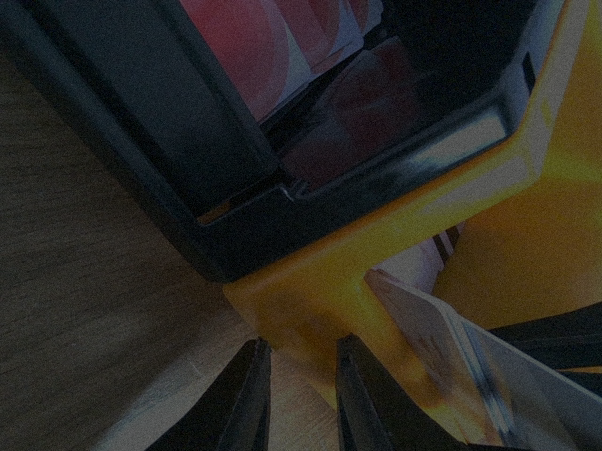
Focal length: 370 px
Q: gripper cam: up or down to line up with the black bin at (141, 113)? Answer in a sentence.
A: In the wrist camera image, pointing straight at the black bin at (141, 113) requires the gripper to move up.
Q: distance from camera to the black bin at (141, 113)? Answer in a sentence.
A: From the lens, the black bin at (141, 113) is about 6.2 cm away.
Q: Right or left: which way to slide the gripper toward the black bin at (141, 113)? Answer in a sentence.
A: Compared with the jaws, the black bin at (141, 113) is off to the left.
